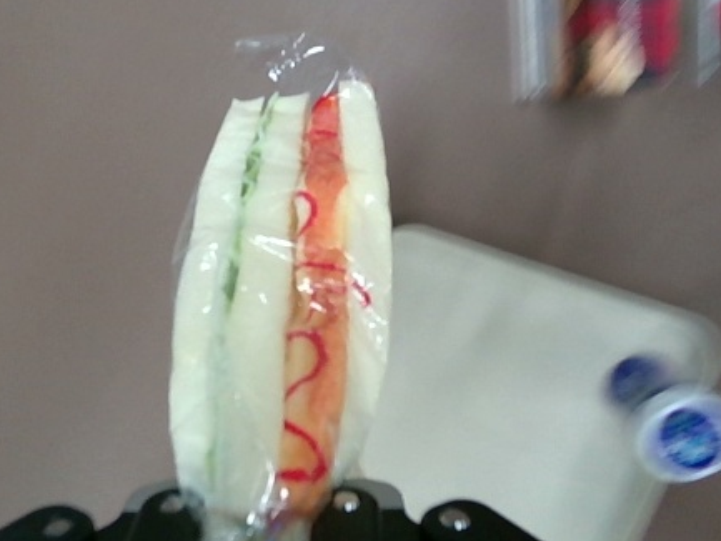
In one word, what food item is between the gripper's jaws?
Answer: Sandwich
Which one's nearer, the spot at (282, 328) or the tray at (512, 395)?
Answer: The spot at (282, 328).
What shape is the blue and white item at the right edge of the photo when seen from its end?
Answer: Round, like a circle
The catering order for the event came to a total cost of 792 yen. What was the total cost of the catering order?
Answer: The catering order cost 792 yen in total.
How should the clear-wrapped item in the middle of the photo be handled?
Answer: Grip it gently so that its soft contents aren't squashed and the thin wrapper doesn't tear.
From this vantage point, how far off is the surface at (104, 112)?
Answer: 0.463 m.
